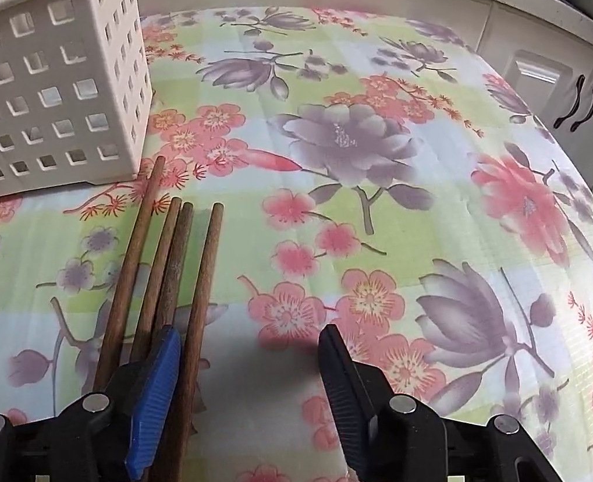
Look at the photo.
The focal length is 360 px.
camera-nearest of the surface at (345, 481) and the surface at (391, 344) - The surface at (345, 481).
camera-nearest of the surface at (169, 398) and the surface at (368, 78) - The surface at (169, 398).
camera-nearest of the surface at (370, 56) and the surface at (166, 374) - The surface at (166, 374).
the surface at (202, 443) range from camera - 10.5 centimetres.
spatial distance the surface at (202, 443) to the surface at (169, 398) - 2.9 centimetres.
